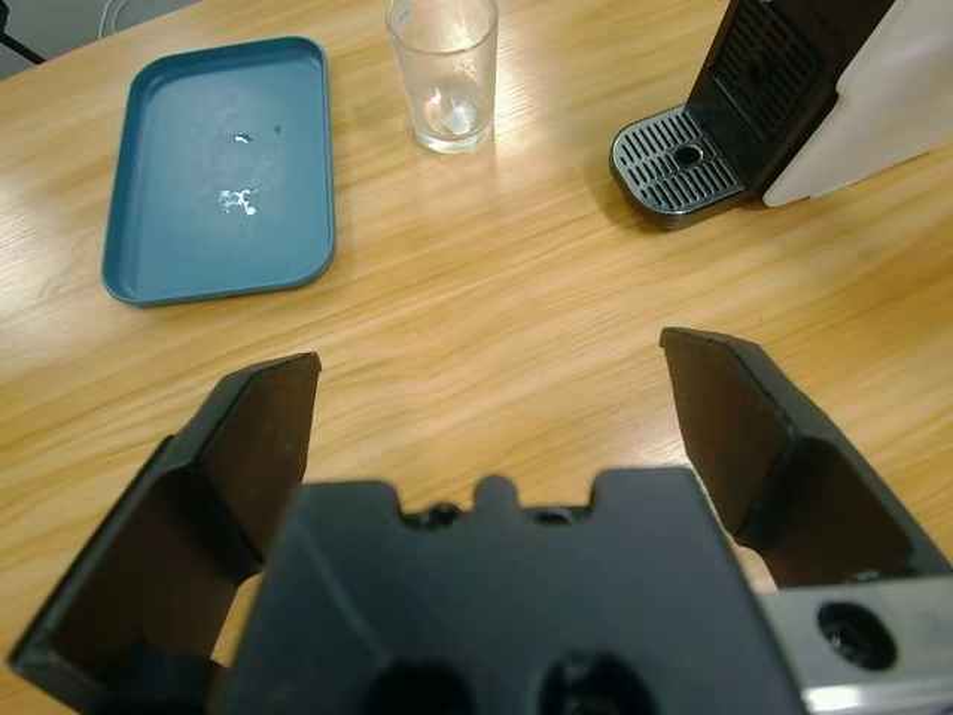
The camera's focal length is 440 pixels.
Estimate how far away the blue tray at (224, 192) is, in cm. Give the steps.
Real size ≈ 17.0 cm
Edges: (116, 176), (331, 165)
Apparent size = sqrt((331 - 116)^2 + (176 - 165)^2) = 215 px
Distance from the camera = focal length * real size / apparent size = 440 * 17.0 / 215 = 34.8 cm
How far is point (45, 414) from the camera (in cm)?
29.8
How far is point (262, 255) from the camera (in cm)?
32.7
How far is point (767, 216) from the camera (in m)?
0.33
